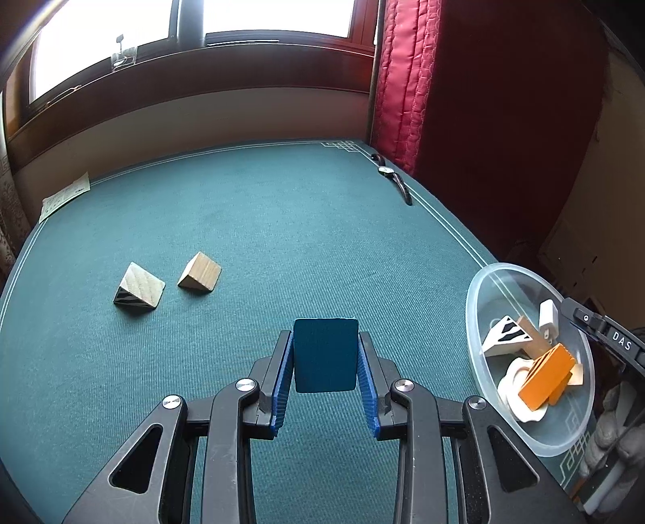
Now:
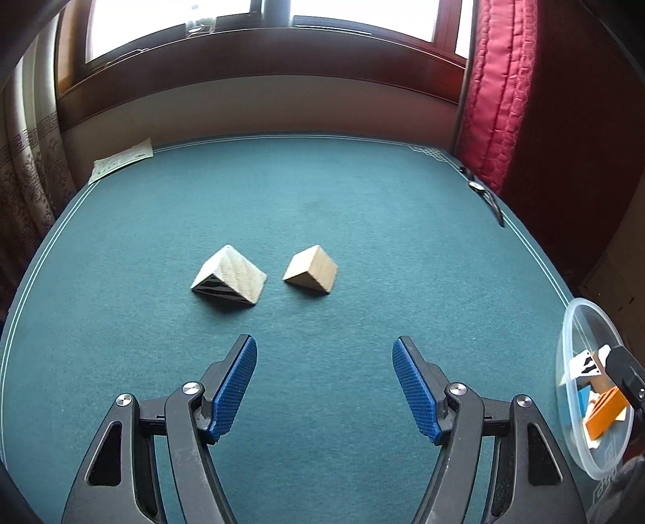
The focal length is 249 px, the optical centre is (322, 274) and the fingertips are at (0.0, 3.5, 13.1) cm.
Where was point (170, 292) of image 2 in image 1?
[99, 307]
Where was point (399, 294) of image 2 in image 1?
[274, 284]
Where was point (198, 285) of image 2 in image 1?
[116, 298]
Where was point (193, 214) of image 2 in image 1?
[118, 239]
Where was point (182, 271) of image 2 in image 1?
[107, 288]
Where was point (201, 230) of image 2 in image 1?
[122, 253]
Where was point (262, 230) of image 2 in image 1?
[166, 245]
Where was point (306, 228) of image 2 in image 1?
[201, 238]
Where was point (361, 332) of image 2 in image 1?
[236, 321]
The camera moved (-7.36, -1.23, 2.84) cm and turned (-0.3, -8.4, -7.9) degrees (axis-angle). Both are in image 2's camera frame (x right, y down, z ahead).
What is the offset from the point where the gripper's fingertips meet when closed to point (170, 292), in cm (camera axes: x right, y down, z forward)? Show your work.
In image 1: (99, 307)
Lens distortion: too large to triangulate
Depth by eye ~ 17.5 cm
Right of the camera ~ -12.4 cm
Down from the camera ~ 1.5 cm
From the fingertips = (right, down, depth) - fingertips = (-12.4, 1.5, 17.5) - (0.0, 3.5, 13.1) = (-12.4, -2.0, 4.4) cm
Between the fingers? no
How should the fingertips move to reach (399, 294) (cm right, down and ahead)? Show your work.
In image 1: (274, 284)
Lens distortion: small
With the camera's turn undone = (274, 284) rotated by (0.3, 8.4, 7.9) degrees = (310, 278)
Parallax in x = 310 - 399 = -89 px
Pixels from centre = 310 - 322 = -12 px
Depth = (focal length * move right - pixels from centre * move ahead) / parallax = (249 * (-7.36) - (-12) * 2.84) / (-89) = (-1832.64 - (-34.08)) / (-89) = -1798.56 / (-89) = 20.2 cm
Right of the camera ~ 6.4 cm
Down from the camera ~ 1.7 cm
From the fingertips = (right, down, depth) - fingertips = (6.4, 1.7, 20.2) - (0.0, 3.5, 13.1) = (6.4, -1.8, 7.1) cm
Between the fingers? no
